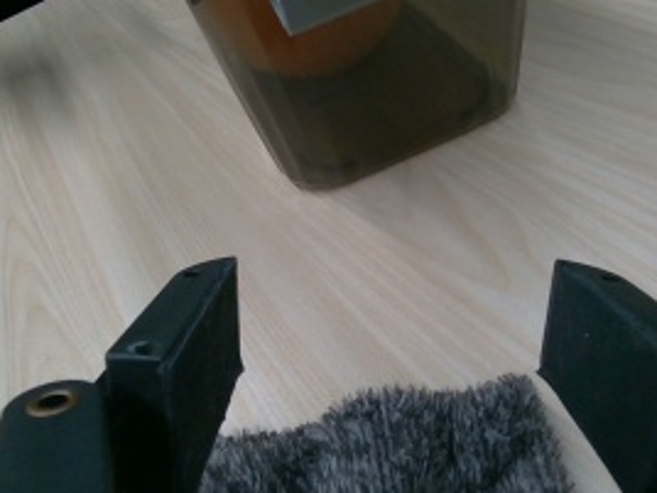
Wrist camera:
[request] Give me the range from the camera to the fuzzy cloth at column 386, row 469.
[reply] 14.5 centimeters
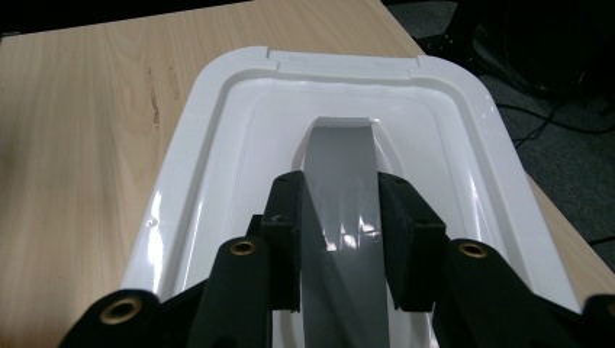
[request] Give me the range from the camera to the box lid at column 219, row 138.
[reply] 16.3 centimeters
